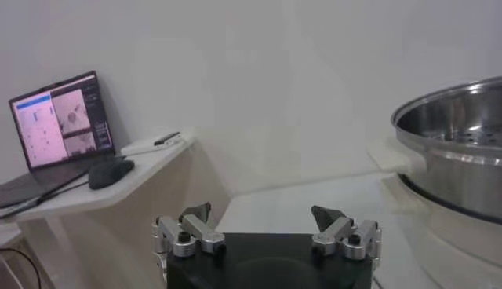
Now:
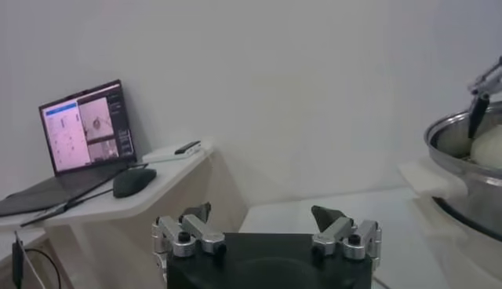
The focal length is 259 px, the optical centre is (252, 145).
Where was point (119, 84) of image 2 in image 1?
[94, 75]
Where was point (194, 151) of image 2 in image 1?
[174, 142]
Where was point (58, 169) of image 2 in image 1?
[32, 165]
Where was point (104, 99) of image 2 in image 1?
[79, 91]
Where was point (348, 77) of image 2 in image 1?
[324, 65]
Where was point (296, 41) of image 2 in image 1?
[273, 29]
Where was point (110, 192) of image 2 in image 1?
[87, 183]
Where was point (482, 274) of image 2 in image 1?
[441, 243]
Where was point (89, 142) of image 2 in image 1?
[64, 136]
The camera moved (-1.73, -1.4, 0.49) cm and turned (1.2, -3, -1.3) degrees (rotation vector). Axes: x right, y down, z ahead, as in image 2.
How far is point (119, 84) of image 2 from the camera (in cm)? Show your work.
Match in image 1: (94, 75)
Lens distortion: small
With the camera's turn undone = (94, 75) rotated by (-1.2, 3, 1.3) degrees = (114, 79)
Disparity in x = 114 - 119 = -5 px, too small to triangulate
Depth by eye ≈ 74.7 cm
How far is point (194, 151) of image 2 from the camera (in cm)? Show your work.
Match in image 1: (174, 142)
Lens distortion: small
With the camera's turn undone = (174, 142) rotated by (-1.2, 3, 1.3) degrees = (189, 146)
Disparity in x = 189 - 194 = -5 px, too small to triangulate
Depth by eye ≈ 68.3 cm
